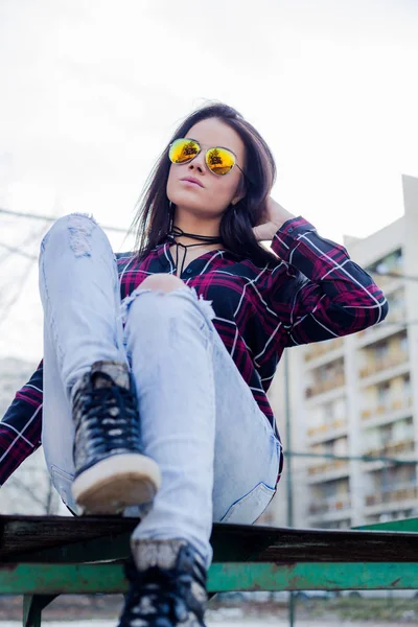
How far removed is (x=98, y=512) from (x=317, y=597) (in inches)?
501

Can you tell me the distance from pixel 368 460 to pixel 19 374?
2.52 m

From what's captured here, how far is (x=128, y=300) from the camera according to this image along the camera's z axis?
1163 mm

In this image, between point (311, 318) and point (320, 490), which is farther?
point (320, 490)

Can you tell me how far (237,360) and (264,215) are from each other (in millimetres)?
437

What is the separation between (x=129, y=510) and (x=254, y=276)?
0.67 m

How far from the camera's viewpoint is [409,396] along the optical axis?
31.5m

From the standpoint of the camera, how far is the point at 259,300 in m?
1.61

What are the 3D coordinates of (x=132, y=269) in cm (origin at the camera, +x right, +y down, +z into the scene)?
(-18, -10, 170)

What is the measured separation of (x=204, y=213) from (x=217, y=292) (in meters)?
0.34

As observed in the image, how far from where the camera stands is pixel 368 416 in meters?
31.2

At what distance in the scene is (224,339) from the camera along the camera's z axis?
1485mm

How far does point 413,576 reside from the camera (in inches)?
50.3

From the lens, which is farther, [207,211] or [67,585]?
[207,211]

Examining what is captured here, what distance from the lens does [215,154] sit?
1771mm

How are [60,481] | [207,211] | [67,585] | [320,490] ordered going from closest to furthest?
[67,585], [60,481], [207,211], [320,490]

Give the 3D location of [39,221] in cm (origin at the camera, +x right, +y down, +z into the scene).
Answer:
(-111, -61, 482)

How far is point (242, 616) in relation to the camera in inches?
408

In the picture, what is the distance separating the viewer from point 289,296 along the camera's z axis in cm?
161

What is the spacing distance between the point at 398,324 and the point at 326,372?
97.9 feet

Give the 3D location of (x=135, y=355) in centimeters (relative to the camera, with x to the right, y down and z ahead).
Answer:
(-11, 6, 105)

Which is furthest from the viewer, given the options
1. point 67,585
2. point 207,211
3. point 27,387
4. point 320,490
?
point 320,490

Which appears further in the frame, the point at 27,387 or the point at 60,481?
the point at 27,387
